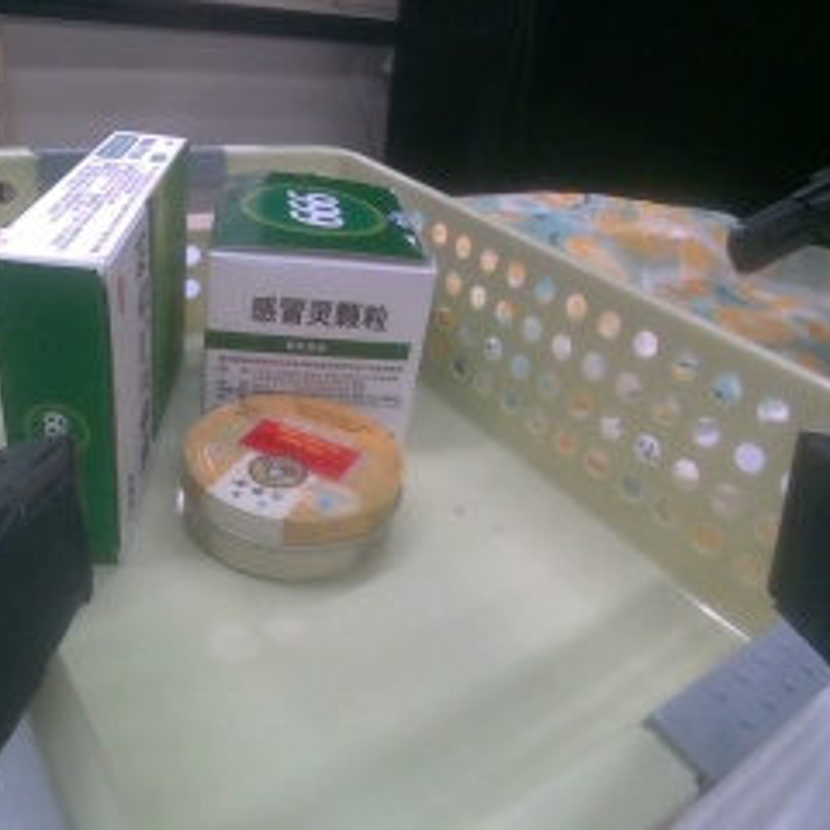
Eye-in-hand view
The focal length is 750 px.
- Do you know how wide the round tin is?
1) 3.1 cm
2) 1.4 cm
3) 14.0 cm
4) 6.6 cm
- 4
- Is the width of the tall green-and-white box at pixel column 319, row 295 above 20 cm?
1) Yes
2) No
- 2
